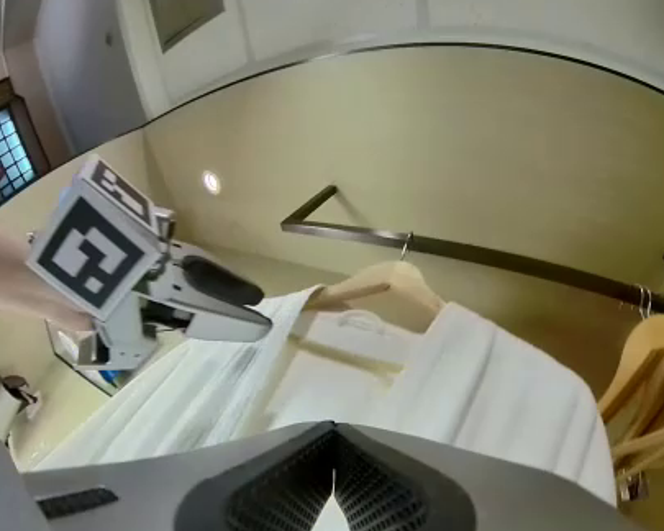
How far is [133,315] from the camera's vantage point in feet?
0.48

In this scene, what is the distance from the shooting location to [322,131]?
544 millimetres

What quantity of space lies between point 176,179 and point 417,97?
957mm

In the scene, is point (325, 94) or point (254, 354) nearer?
point (254, 354)

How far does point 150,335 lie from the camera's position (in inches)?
6.49

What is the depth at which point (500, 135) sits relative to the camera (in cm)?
37.3

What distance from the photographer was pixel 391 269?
1.075 ft

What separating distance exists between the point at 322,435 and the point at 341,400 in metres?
0.14

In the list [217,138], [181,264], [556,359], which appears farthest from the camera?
[217,138]

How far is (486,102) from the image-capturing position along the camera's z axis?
35.5 centimetres

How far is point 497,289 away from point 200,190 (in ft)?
3.41

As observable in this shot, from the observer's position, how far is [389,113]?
45.2 cm

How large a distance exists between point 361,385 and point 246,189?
73.0cm

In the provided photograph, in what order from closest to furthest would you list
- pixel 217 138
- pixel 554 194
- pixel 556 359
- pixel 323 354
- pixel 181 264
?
pixel 181 264 → pixel 323 354 → pixel 554 194 → pixel 556 359 → pixel 217 138

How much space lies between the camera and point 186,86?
2.633ft

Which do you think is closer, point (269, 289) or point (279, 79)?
point (279, 79)

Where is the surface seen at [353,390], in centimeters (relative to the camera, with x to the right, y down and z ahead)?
(2.0, 11.9, 21.7)

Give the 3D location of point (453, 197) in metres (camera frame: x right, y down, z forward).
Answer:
(0.251, -0.147, 0.487)

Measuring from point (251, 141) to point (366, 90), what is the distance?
1.161 feet

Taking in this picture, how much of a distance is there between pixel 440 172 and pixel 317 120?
29.1cm

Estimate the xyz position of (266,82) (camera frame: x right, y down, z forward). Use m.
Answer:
(-0.154, -0.436, 0.522)

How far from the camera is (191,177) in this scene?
2.881 feet

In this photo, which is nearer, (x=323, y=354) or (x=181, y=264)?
(x=181, y=264)
